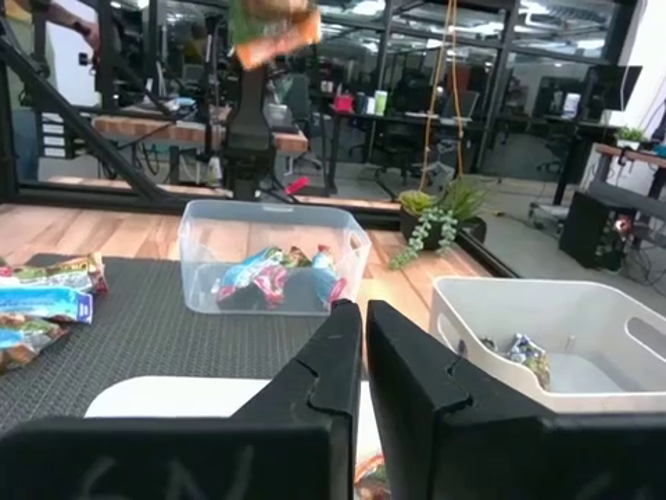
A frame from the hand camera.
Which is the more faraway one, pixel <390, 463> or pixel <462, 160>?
pixel <462, 160>

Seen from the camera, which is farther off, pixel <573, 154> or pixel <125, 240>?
pixel <573, 154>

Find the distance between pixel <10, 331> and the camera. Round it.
about 34 centimetres

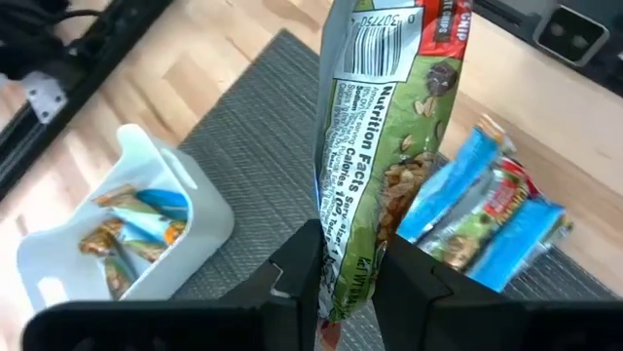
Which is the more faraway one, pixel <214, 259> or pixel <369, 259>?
pixel <214, 259>

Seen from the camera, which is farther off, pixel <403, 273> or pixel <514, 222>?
pixel <514, 222>

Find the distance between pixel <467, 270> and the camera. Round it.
about 24 centimetres

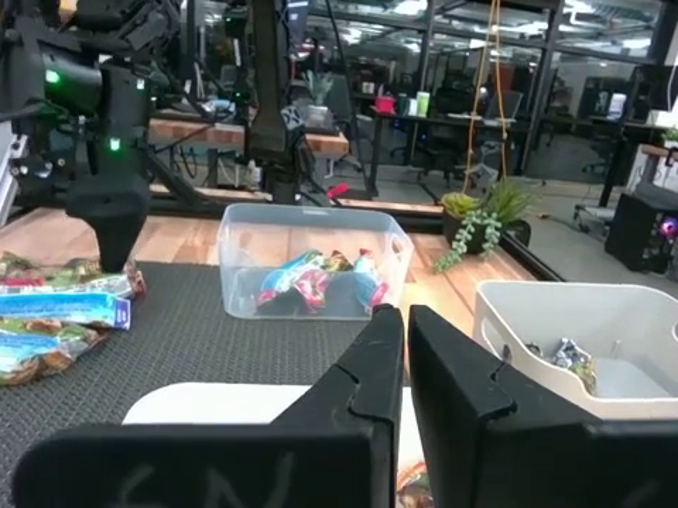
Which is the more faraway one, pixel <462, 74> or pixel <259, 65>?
pixel <462, 74>

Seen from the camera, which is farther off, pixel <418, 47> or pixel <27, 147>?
pixel <418, 47>

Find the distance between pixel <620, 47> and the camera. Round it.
about 384 centimetres

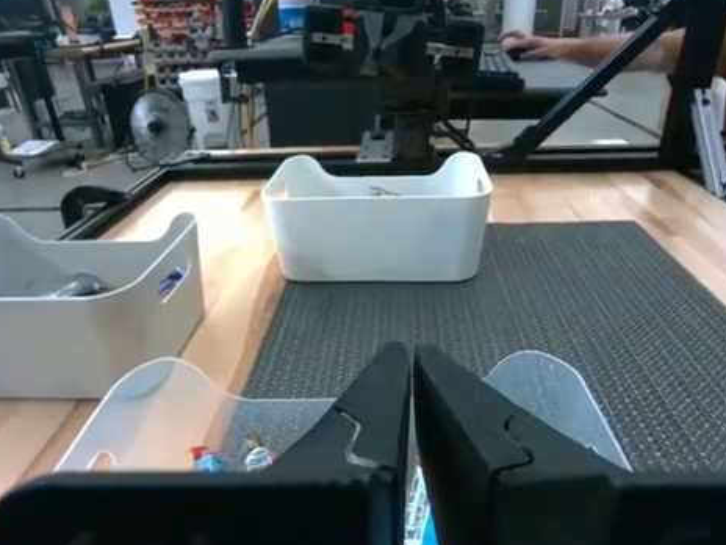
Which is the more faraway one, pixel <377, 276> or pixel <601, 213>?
pixel <601, 213>

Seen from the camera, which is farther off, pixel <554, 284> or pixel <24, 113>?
pixel <24, 113>

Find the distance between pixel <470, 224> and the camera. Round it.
about 43 centimetres

